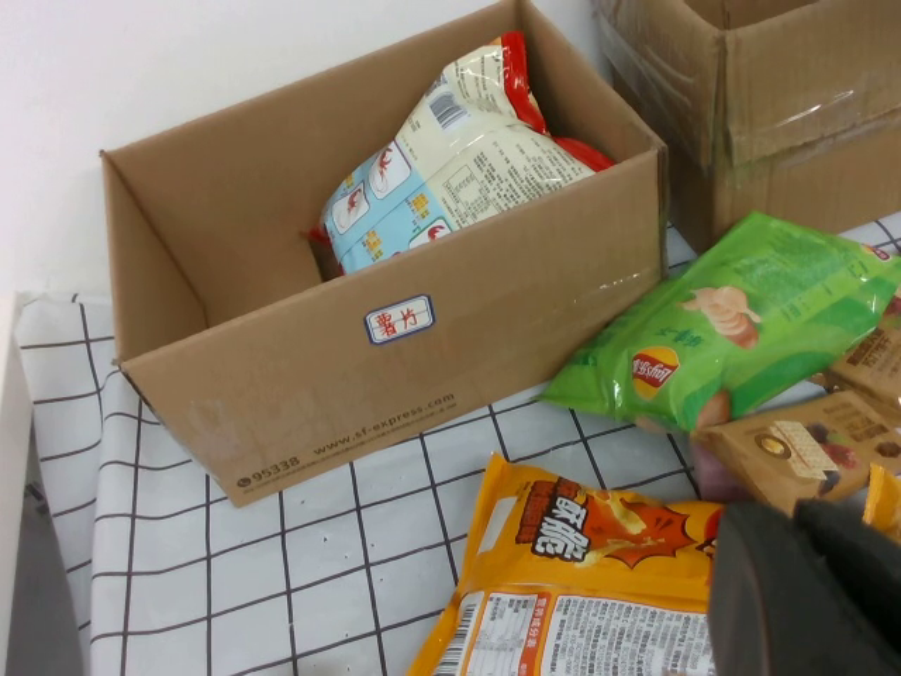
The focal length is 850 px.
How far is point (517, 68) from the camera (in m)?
0.588
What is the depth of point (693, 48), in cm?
47.9
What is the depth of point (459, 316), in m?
0.489
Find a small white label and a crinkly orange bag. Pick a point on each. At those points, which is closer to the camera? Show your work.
Small white label: at (399, 318), depth ≈ 47.4 cm
Crinkly orange bag: at (591, 558), depth ≈ 39.5 cm
Comparison: 39.5 < 47.4
Closer: crinkly orange bag
